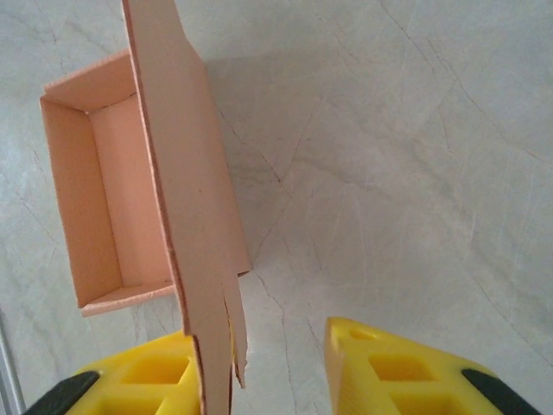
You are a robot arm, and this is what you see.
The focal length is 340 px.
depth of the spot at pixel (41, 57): 291mm
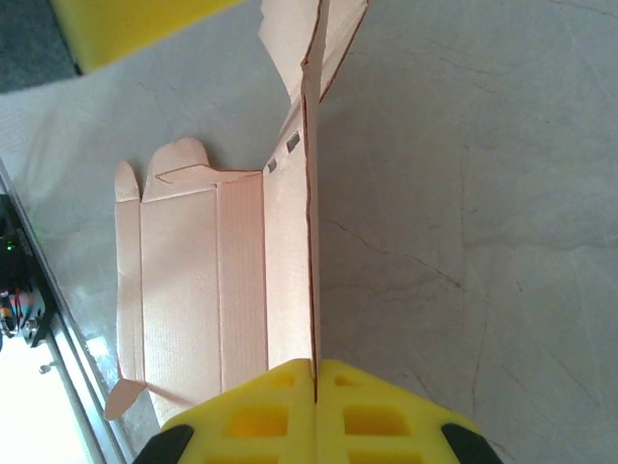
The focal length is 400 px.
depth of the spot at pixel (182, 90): 283mm
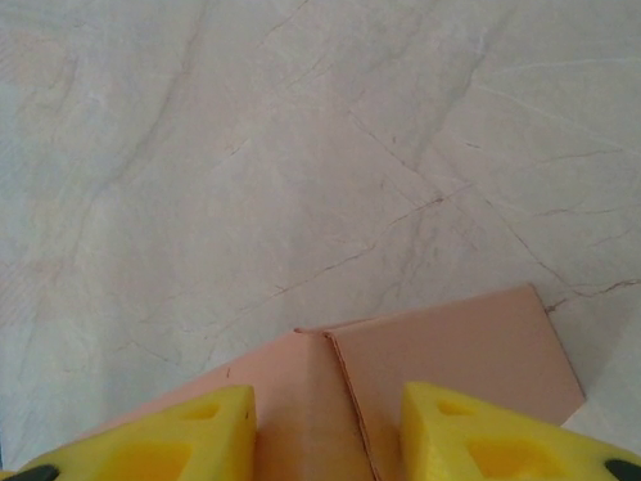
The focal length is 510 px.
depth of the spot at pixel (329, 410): 89mm
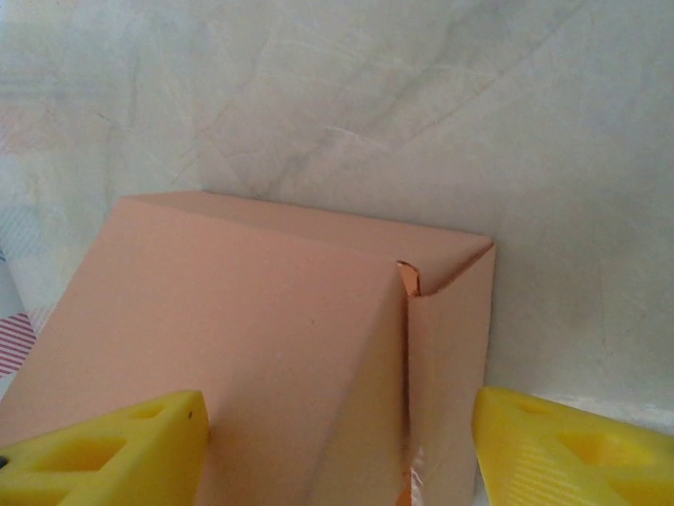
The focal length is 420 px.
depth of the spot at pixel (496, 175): 109mm
